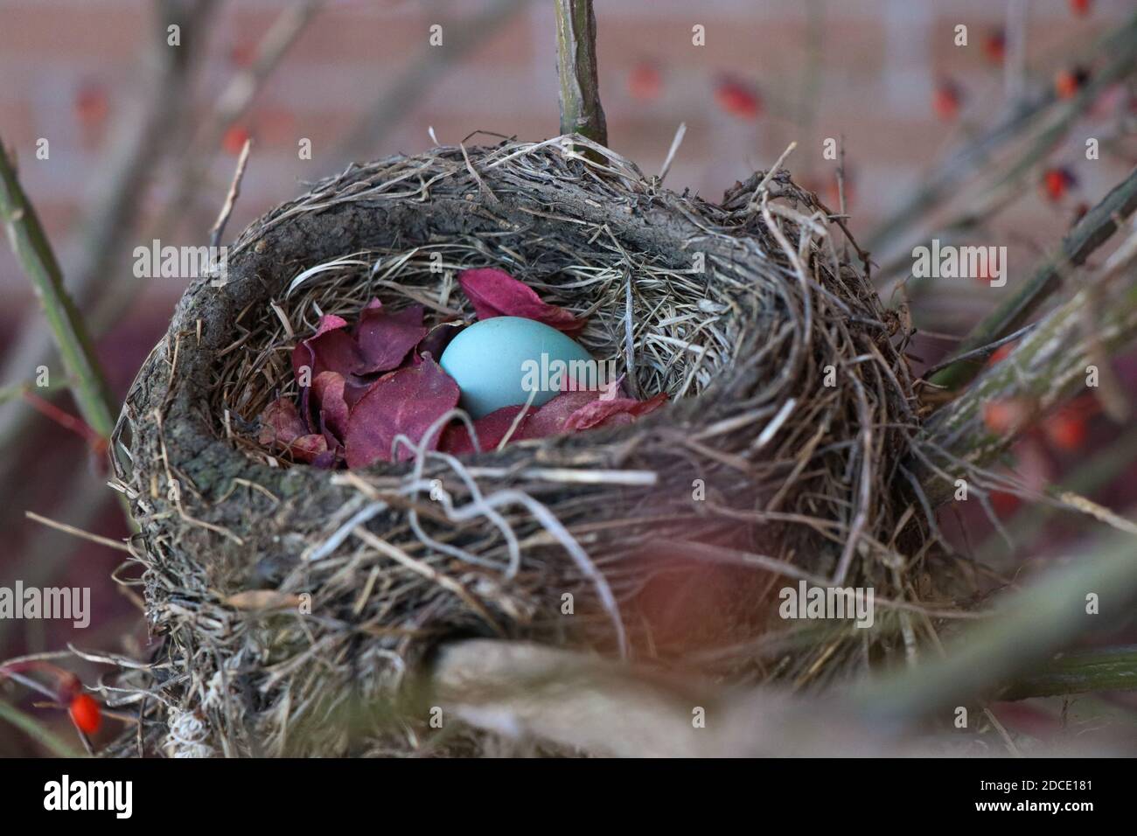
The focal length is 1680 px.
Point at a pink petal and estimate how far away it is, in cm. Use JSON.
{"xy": [512, 299], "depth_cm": 32.7}
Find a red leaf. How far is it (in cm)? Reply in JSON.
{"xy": [586, 413], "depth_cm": 29.4}
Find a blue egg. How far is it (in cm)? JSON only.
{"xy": [511, 363], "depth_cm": 31.4}
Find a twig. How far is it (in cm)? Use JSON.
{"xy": [230, 197], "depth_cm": 29.5}
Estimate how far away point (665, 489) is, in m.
0.251
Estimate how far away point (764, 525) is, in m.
0.255
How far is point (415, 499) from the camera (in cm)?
24.9
